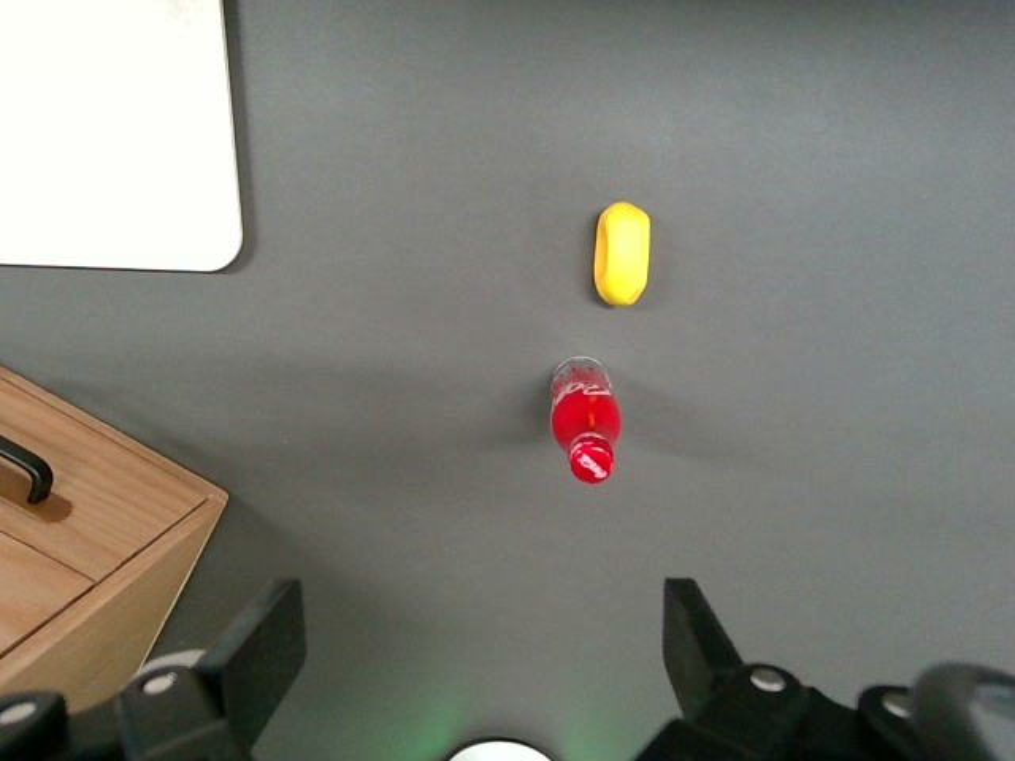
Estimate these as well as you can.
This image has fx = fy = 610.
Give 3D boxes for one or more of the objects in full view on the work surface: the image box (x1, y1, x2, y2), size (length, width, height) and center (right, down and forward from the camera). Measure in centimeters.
red soda bottle: [550, 357, 622, 484]; [4.6, 4.2, 18.6]; [5.7, 1.8, 46.5] cm

